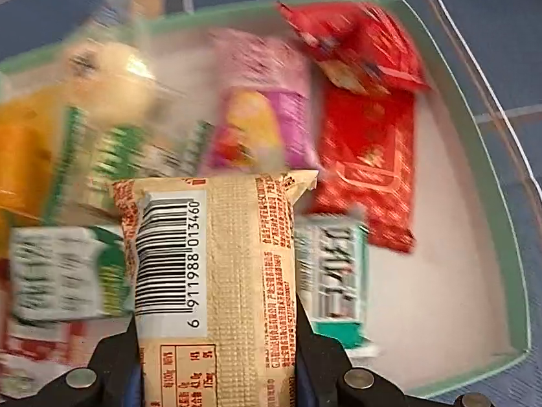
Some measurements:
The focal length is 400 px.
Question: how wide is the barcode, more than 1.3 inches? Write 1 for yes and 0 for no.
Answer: 0

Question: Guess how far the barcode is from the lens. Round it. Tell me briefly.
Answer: From the lens, the barcode is about 4 inches away.

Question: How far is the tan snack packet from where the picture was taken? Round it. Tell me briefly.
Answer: The tan snack packet sits 4 inches from the camera.

